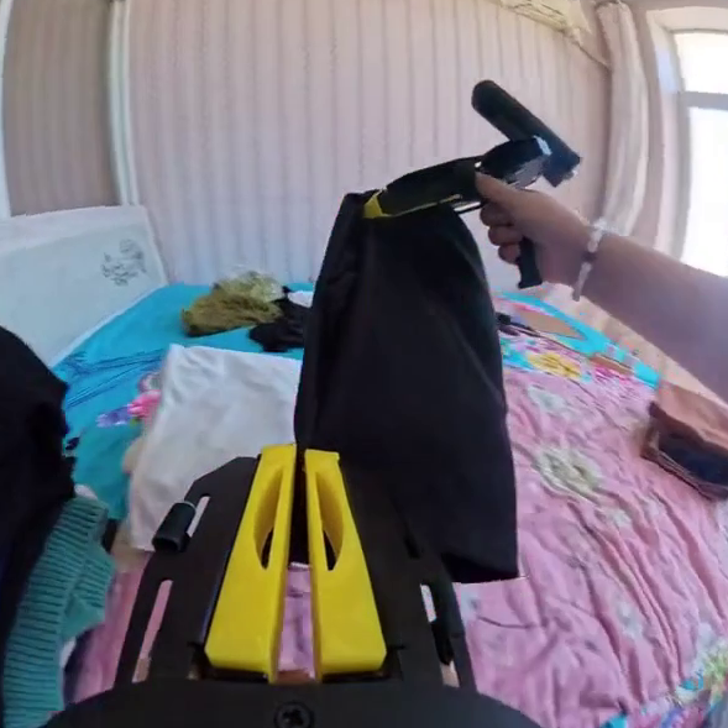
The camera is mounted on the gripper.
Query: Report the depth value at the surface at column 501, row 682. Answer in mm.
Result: 262 millimetres.
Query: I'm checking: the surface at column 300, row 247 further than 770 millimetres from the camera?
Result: Yes.
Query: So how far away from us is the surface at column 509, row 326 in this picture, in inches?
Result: 58.2 inches.
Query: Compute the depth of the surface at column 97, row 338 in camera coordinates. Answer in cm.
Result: 99.8 centimetres.
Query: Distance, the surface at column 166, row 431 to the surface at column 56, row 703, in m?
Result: 0.342 metres.
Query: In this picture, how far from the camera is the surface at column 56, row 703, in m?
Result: 0.106 metres.
